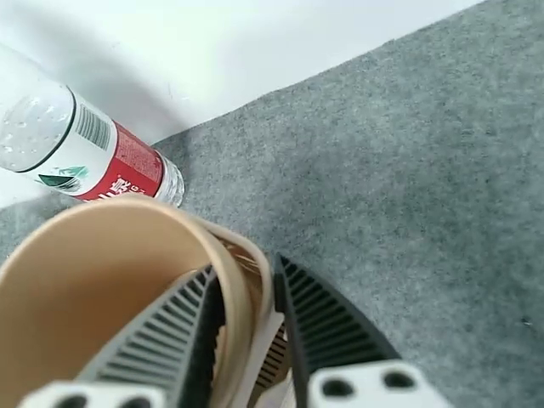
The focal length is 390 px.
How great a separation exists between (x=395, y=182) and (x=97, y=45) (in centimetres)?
22.2

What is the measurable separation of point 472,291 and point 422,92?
0.121 metres

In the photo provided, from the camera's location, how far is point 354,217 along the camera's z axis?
0.236 m

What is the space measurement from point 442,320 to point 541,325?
0.045 m

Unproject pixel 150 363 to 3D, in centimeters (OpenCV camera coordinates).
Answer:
(-2.3, 3.4, 8.2)

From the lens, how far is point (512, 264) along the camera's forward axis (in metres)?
0.200

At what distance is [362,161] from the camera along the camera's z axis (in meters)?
0.245

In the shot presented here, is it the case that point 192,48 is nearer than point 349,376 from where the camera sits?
No

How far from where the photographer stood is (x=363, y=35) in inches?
10.49

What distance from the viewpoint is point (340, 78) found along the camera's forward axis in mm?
267

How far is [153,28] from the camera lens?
263 mm

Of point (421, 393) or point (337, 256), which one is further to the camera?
point (337, 256)

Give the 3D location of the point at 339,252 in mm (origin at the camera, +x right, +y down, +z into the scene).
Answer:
(47, 32, 235)

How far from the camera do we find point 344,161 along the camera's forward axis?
0.250 meters

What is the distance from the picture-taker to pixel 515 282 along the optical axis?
0.199 meters

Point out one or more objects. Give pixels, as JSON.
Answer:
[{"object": "ribbed tan wall", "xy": [270, 368]}, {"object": "paper cup", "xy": [103, 281]}]

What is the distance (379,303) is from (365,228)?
43 mm
